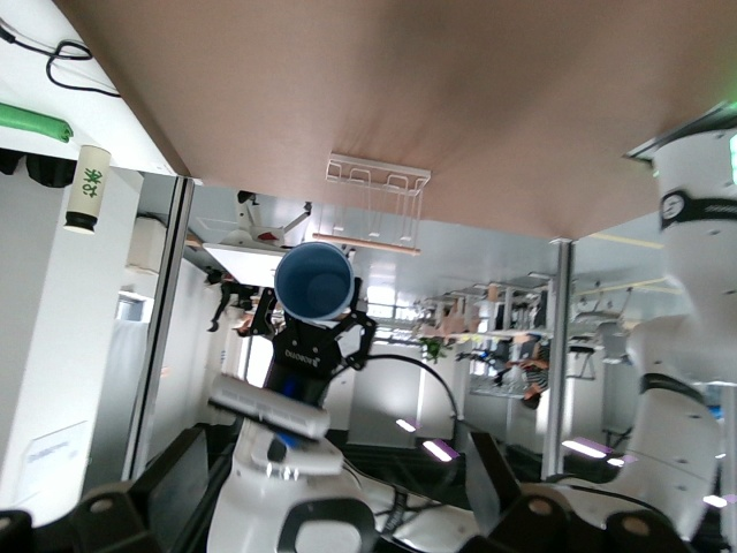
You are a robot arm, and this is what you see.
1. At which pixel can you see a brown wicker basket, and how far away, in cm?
Not in this picture
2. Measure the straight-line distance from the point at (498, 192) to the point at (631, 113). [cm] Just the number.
40.5
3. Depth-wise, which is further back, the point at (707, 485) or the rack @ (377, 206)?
rack @ (377, 206)
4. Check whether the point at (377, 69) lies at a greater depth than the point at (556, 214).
No
